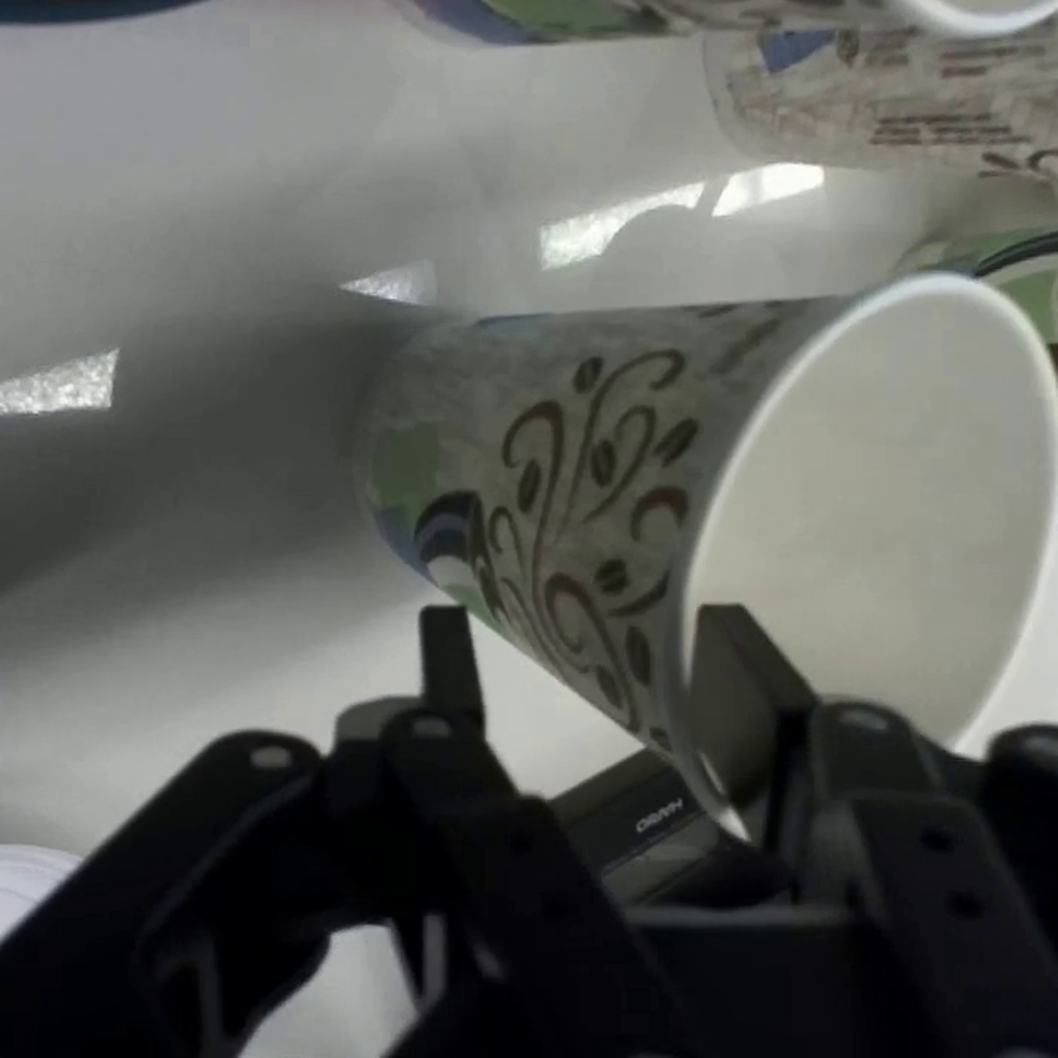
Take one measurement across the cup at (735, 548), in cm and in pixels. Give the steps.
Real size ≈ 10.8 cm
Edge pixels: (432, 580), (1053, 516)
Size in the image = √((1053 − 432)² + (580 − 516)²) = 624 px
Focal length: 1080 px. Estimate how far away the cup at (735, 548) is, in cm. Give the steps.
Depth = focal length × real size / size in the image = 1080 × 10.8 / 624 = 18.7 cm
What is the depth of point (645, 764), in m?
0.306
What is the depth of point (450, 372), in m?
0.210
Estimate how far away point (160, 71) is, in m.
0.197
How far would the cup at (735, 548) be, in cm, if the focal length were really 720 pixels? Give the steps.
Depth = focal length × real size / size in the image = 720 × 10.8 / 624 = 12.5 cm
